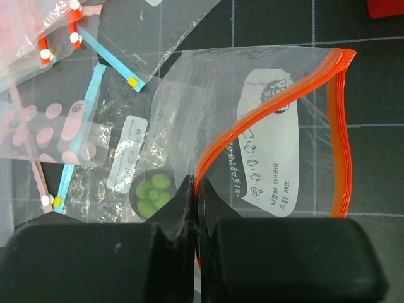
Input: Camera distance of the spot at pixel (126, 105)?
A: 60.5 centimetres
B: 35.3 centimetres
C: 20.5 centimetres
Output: B
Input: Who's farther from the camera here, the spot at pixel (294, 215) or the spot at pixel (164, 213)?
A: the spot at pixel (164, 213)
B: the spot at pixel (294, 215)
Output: B
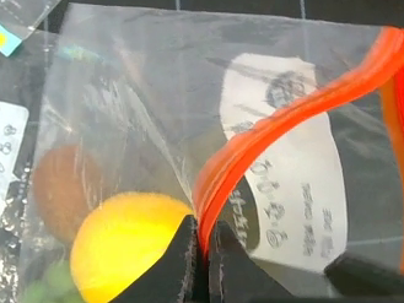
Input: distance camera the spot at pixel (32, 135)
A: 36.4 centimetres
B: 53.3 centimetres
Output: A
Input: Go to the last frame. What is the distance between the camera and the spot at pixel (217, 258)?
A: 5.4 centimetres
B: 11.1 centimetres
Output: B
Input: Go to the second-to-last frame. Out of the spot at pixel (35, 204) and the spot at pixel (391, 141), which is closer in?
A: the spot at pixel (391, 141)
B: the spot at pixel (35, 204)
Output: A
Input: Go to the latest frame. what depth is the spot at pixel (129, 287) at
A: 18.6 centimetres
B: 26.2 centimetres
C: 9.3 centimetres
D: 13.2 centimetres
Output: C
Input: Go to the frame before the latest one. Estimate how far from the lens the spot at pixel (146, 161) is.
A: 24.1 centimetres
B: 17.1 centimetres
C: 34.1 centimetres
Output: C
